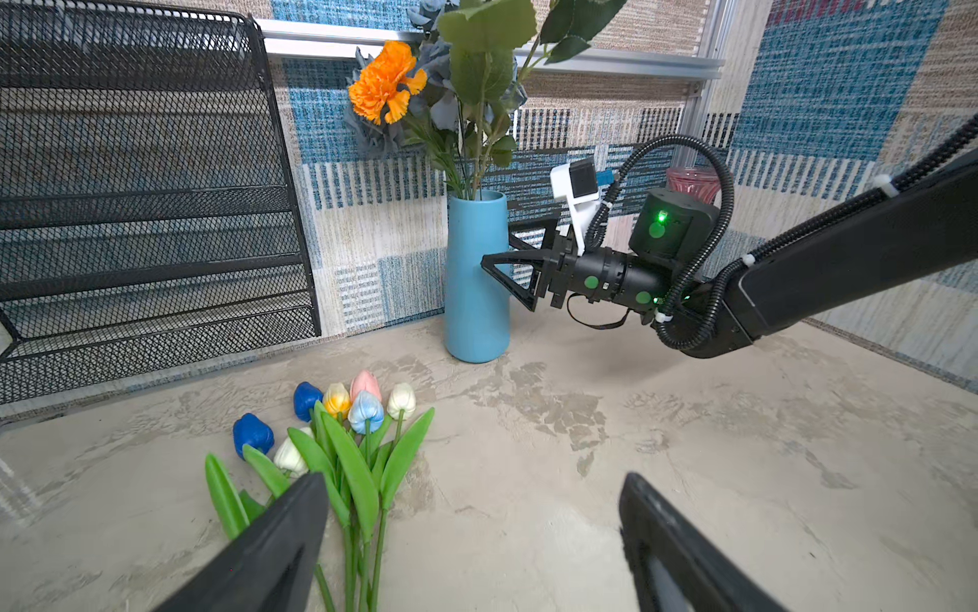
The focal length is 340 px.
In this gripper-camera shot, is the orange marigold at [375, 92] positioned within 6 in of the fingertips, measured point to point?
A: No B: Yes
A
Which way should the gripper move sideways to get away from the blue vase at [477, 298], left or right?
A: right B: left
B
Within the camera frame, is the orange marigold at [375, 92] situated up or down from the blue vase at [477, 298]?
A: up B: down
A
